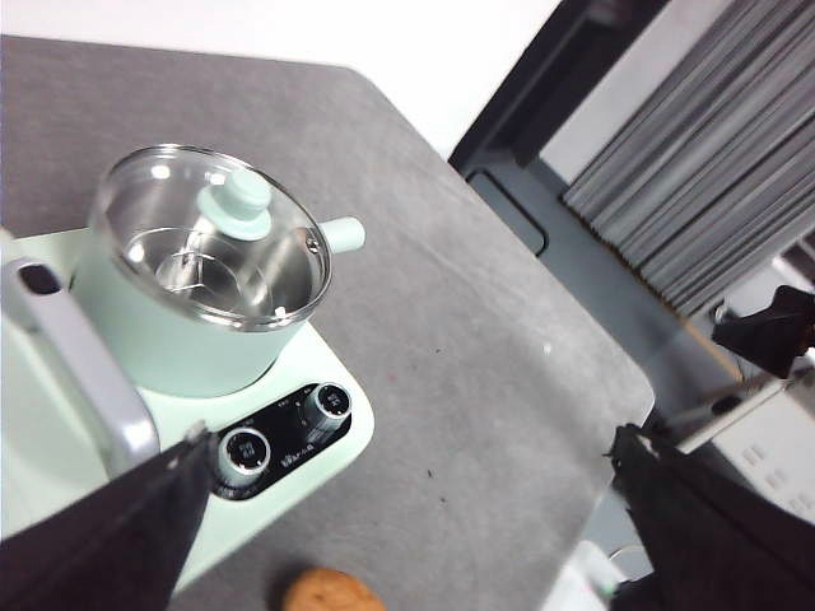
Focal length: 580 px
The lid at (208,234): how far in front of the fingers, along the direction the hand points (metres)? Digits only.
0.261
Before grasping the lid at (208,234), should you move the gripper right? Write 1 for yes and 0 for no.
0
